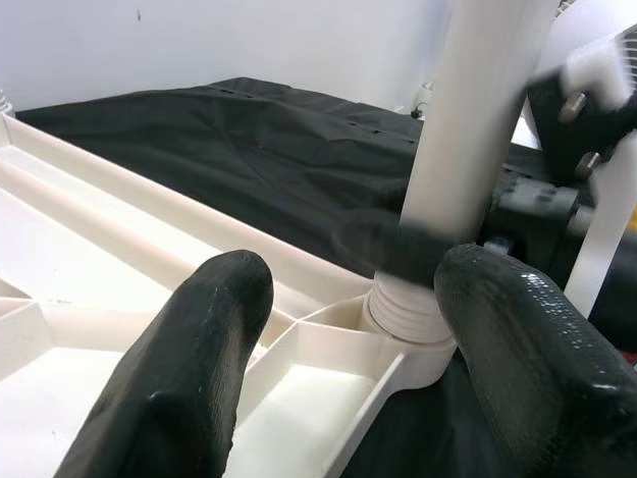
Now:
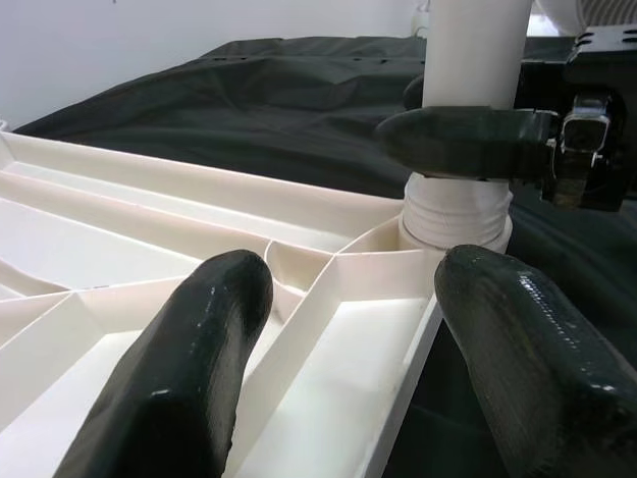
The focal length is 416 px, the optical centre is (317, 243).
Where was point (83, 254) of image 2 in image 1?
[52, 259]
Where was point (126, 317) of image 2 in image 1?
[84, 335]
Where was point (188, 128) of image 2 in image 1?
[181, 154]
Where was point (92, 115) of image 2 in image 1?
[92, 118]
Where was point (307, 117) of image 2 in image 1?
[295, 170]
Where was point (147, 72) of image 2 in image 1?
[155, 87]
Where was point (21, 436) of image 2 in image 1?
out of view
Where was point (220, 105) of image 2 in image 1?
[217, 138]
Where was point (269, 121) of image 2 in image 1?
[259, 165]
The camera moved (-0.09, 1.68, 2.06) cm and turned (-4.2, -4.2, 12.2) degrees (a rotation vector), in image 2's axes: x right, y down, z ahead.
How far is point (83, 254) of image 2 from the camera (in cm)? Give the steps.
Match in image 1: (52, 259)
Lens distortion: small
With the camera's turn undone = (52, 259) rotated by (4.2, 4.2, -12.2) degrees = (100, 279)
Disparity in y = 279 - 254 = 25 px
Pixels from centre = 279 - 243 = 36 px
Depth = (focal length × move down - pixels from centre × move ahead) / disparity = (416 × 1.68 - 36 × 2.06) / 25 = (698.88 - 74.16) / 25 = 624.72 / 25 = 25.0 cm
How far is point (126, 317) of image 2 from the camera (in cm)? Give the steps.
Match in image 1: (84, 335)
Lens distortion: small
With the camera's turn undone = (84, 335) rotated by (4.2, 4.2, -12.2) degrees = (146, 342)
Disparity in y = 342 - 317 = 25 px
Pixels from centre = 342 - 243 = 99 px
Depth = (focal length × move down - pixels from centre × move ahead) / disparity = (416 × 1.68 - 99 × 2.06) / 25 = (698.88 - 203.94) / 25 = 494.94 / 25 = 19.8 cm
